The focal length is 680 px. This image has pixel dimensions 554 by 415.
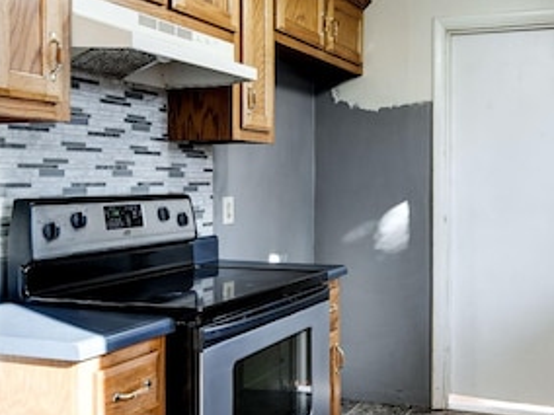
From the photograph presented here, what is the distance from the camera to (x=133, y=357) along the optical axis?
161 cm

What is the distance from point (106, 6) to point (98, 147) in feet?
1.95

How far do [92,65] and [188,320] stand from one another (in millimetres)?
906

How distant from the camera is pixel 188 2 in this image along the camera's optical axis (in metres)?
2.19

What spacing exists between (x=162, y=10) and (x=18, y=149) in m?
0.57

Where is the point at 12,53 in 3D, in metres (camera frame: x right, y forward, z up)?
(-0.59, 1.67, 0.36)

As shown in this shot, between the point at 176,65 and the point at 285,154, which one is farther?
the point at 285,154

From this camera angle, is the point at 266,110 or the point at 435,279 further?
the point at 435,279

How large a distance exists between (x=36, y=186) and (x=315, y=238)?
179 centimetres

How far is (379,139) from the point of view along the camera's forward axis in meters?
3.45

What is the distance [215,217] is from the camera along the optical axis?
2.90 meters

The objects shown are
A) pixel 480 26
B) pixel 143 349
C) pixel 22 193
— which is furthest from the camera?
pixel 480 26

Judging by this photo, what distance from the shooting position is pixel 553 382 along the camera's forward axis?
10.3ft

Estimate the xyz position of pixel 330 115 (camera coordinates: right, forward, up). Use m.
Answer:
(0.29, 3.58, 0.49)

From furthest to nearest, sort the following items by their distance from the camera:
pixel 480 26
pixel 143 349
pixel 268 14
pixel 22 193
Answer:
1. pixel 480 26
2. pixel 268 14
3. pixel 22 193
4. pixel 143 349

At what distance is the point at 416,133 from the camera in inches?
132

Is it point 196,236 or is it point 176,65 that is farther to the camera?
point 196,236

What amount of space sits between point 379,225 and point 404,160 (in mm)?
360

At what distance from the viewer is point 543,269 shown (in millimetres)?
3127

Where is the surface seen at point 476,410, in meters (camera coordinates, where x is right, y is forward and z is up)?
(1.00, 3.30, -1.01)

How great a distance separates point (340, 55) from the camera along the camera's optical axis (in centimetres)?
323

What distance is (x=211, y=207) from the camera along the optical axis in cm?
288

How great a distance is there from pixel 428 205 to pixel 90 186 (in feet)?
5.58
